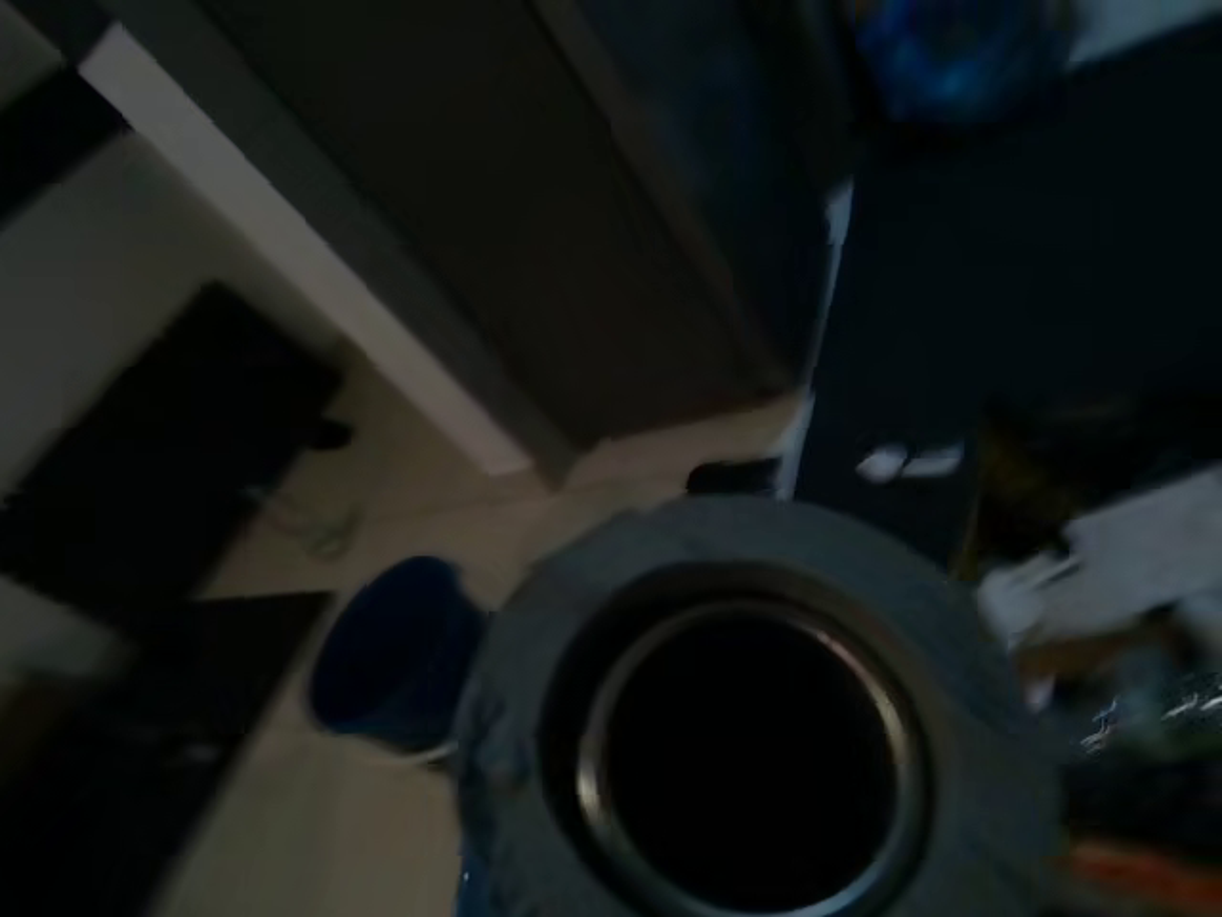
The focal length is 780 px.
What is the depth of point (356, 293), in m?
1.148
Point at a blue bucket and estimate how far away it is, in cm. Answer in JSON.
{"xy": [371, 686], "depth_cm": 106.4}
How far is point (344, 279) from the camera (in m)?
1.135
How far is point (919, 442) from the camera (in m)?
1.021
